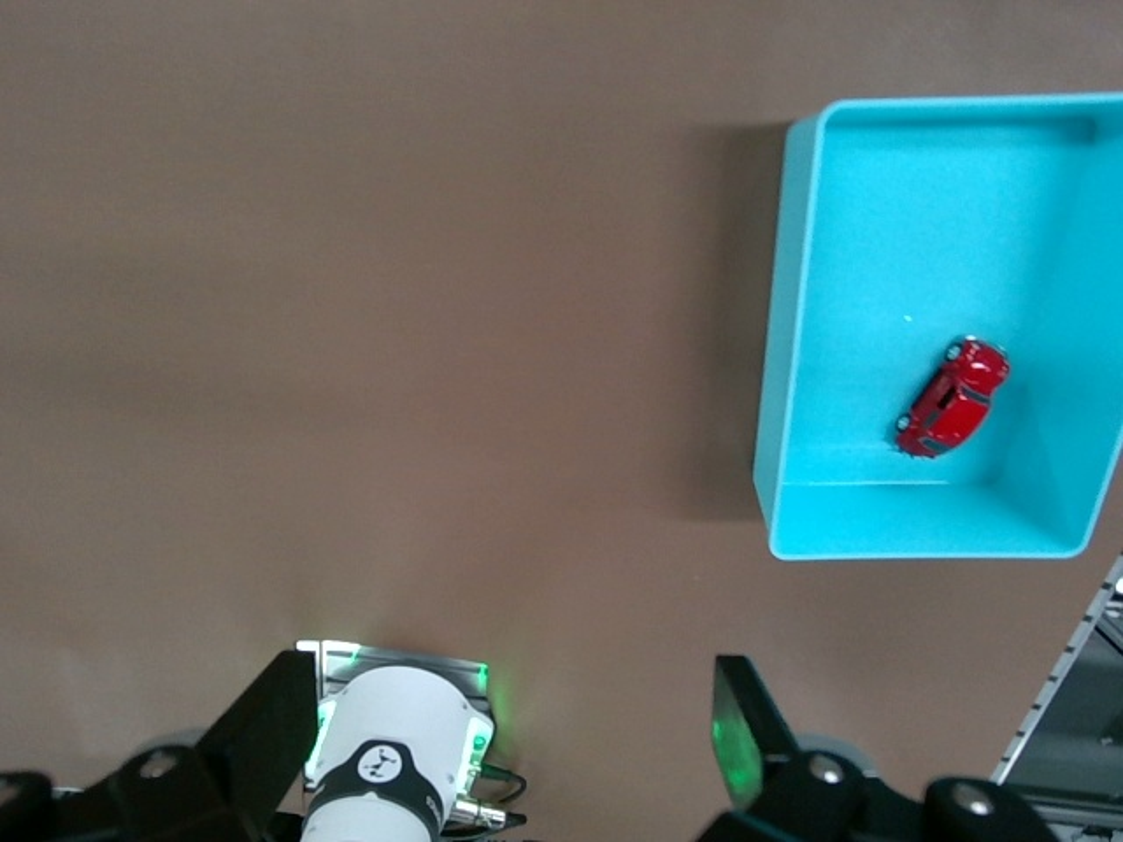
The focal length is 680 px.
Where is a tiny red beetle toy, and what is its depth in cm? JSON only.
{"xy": [950, 411], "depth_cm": 54.0}
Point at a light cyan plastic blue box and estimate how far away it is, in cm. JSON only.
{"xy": [941, 220], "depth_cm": 51.4}
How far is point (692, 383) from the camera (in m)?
0.572
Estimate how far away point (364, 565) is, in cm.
65.4
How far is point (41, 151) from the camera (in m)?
0.505
